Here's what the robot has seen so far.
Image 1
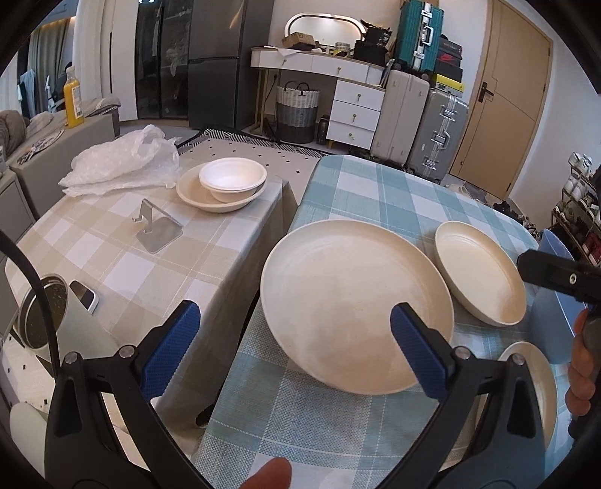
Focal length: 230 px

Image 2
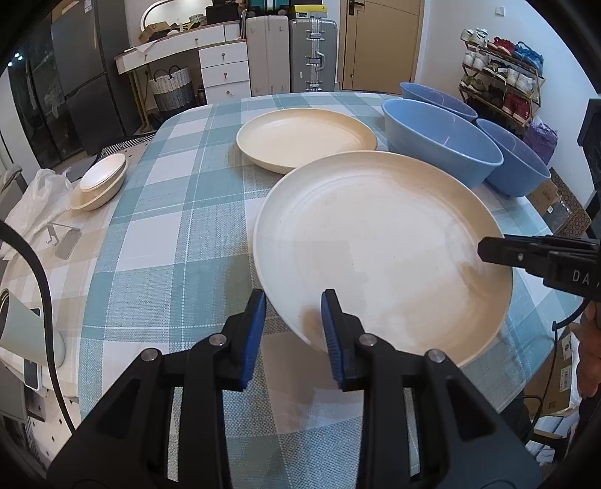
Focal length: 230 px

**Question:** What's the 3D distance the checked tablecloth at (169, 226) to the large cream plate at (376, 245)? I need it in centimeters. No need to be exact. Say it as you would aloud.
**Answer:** Twenty-six centimetres

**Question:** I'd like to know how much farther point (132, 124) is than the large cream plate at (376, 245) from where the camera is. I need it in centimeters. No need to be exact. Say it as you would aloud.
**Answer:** One hundred fifty-nine centimetres

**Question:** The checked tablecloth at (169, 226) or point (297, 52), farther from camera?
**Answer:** Point (297, 52)

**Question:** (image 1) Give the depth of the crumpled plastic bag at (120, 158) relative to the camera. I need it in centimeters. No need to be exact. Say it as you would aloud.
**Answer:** Fifty-one centimetres

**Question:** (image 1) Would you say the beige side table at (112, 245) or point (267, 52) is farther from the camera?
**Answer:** Point (267, 52)

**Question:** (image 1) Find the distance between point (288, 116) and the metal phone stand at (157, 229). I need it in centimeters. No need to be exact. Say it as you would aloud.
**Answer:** One hundred ninety-three centimetres

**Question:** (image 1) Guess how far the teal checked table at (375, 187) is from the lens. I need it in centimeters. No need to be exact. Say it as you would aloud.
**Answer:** Fifty centimetres

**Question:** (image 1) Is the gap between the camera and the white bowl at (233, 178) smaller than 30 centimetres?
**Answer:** No

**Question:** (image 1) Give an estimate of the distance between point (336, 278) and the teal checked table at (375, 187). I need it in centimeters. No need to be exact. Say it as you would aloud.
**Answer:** Thirty centimetres

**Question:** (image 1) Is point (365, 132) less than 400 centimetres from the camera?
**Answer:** Yes

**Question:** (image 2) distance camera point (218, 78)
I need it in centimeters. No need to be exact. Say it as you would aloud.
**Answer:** One hundred sixty-nine centimetres

